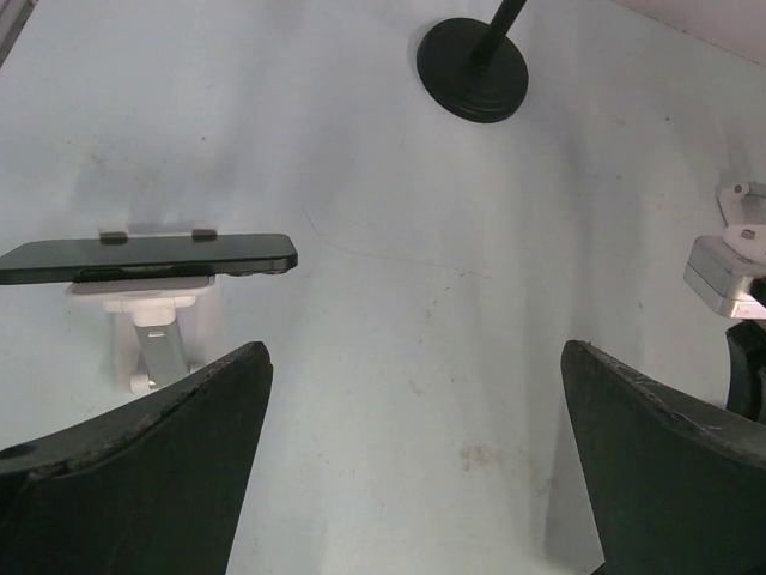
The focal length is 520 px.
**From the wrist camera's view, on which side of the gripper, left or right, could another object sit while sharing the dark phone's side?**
left

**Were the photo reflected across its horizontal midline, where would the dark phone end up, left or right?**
left

